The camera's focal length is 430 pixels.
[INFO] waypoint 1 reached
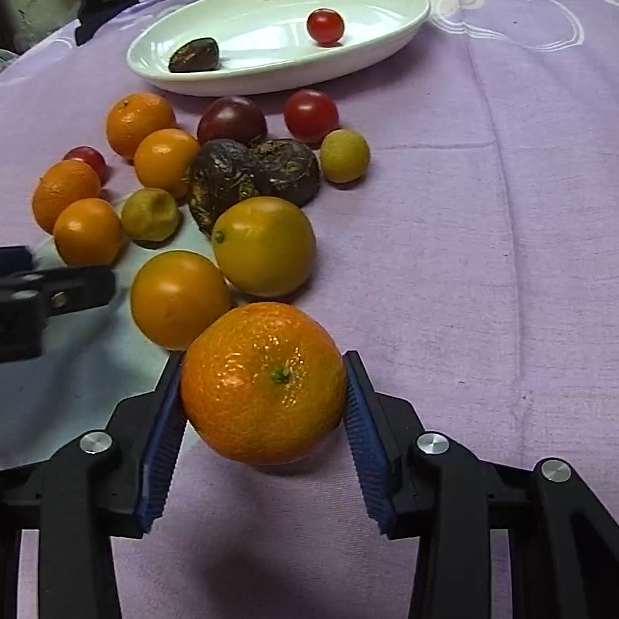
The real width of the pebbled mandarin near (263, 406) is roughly 4.1 cm.
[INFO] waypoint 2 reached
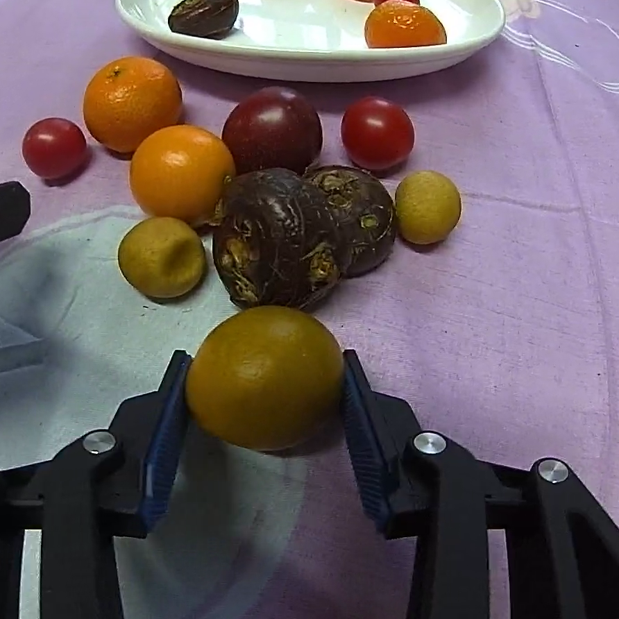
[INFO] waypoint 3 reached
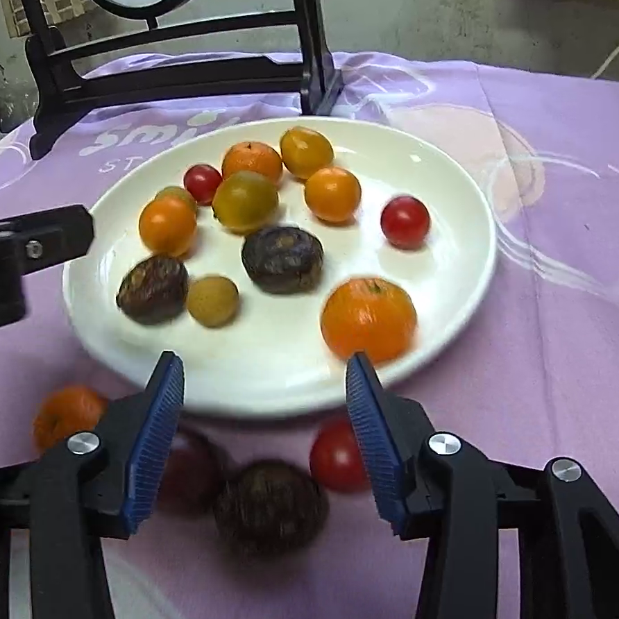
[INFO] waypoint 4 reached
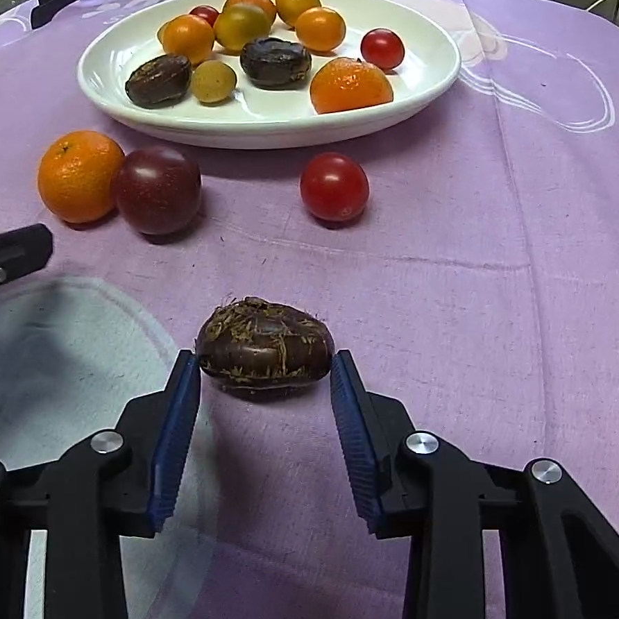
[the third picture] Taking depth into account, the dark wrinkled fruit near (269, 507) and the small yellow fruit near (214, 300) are 10.8 cm apart.
